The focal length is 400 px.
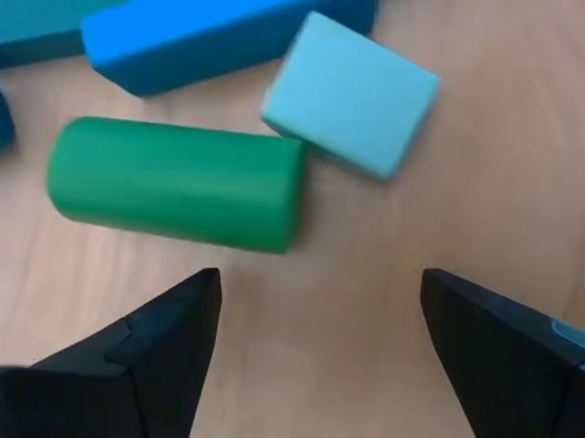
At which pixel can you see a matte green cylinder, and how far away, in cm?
(176, 183), 9.2 cm

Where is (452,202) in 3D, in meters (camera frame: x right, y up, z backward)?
(0.045, 0.005, -0.111)

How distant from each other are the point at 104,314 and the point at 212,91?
77mm

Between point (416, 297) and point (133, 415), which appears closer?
point (133, 415)

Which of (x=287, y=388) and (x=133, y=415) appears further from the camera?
(x=287, y=388)

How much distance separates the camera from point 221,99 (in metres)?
0.120

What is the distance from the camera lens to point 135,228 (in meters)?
0.098

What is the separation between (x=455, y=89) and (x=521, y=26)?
24 mm

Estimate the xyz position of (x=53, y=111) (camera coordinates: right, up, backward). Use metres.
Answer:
(-0.078, 0.035, -0.126)

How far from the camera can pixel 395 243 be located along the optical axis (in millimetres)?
112

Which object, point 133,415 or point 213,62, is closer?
point 133,415

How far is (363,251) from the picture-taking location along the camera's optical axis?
11.3cm

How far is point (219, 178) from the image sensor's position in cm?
9.1

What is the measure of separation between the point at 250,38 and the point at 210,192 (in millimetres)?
44

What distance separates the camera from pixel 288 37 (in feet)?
0.354

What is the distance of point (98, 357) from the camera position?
0.060 m

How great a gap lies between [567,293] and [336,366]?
0.214ft

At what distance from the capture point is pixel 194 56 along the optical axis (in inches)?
4.17

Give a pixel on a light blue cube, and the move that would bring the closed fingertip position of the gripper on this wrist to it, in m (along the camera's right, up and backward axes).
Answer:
[351,93], offset (0.007, 0.051, 0.012)
